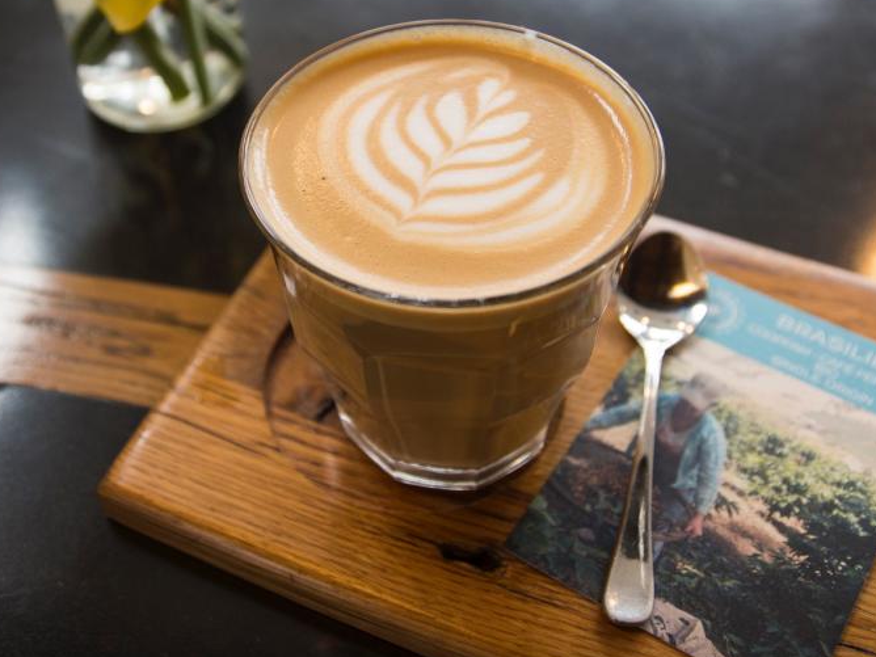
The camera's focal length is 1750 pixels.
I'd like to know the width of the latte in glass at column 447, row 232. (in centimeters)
8.3
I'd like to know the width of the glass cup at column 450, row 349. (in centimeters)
8.2
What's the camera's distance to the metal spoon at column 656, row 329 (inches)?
16.9
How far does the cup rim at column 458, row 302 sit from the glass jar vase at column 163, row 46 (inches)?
6.9
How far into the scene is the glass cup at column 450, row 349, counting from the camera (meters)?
0.365
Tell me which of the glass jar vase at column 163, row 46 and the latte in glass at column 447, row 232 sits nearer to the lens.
latte in glass
